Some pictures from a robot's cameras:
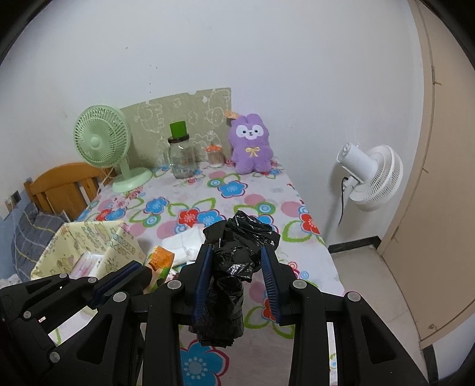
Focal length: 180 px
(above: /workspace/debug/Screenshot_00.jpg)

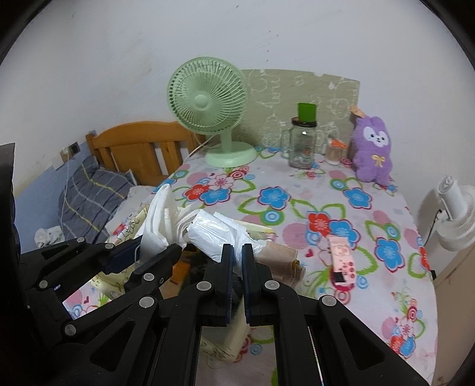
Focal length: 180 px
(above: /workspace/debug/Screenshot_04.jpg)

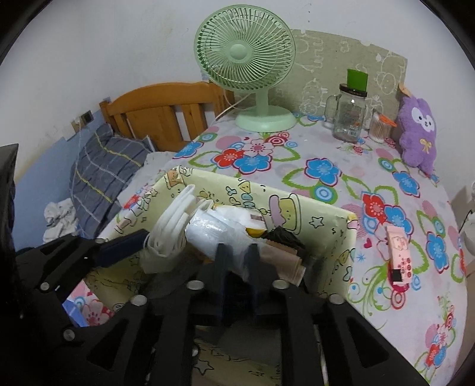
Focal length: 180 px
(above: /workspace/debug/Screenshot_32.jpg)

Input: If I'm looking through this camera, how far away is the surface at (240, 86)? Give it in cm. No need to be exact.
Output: 34
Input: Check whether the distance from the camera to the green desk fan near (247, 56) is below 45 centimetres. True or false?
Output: True
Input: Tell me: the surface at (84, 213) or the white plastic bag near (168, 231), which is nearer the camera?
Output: white plastic bag near (168, 231)
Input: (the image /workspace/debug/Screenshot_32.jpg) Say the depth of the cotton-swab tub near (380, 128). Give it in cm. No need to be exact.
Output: 35
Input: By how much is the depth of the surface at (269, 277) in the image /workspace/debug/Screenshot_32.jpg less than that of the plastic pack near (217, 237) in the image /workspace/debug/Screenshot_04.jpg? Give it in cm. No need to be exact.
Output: 4
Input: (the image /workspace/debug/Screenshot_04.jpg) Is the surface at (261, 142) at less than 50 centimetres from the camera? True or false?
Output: False
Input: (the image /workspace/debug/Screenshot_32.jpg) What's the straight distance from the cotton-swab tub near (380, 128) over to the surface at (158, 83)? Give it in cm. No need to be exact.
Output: 83
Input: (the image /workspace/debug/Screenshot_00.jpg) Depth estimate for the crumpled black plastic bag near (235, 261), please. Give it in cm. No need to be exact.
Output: 10
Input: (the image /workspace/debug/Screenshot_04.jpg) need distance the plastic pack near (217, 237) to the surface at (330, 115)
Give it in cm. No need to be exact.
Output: 57
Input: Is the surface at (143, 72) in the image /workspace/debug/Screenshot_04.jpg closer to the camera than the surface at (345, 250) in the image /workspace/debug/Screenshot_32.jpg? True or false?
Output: False
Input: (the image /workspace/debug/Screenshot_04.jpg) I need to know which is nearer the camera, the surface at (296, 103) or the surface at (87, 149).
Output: surface at (296, 103)
